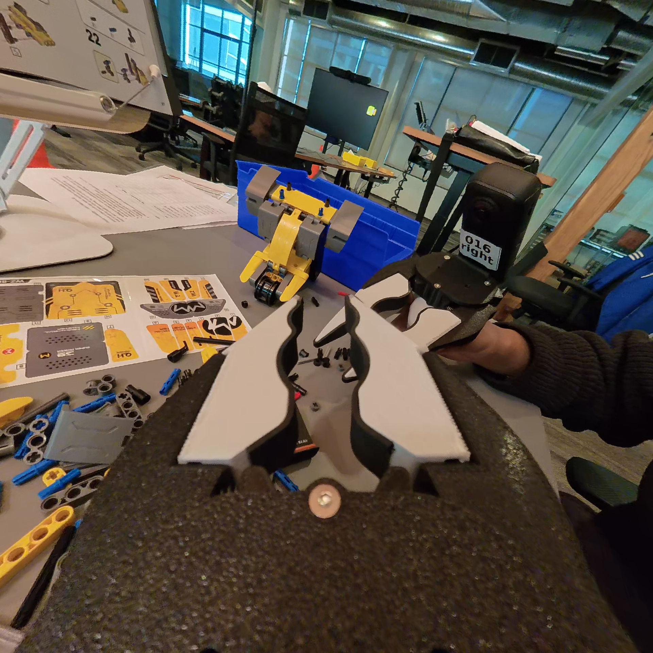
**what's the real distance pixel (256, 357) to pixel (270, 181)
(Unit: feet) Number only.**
0.9

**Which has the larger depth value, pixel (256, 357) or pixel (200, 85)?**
pixel (200, 85)

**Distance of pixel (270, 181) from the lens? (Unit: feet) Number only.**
1.0

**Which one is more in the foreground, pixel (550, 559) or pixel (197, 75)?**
pixel (550, 559)

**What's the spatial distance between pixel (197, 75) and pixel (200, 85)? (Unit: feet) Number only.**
0.8

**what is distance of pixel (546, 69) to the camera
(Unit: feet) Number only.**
13.2

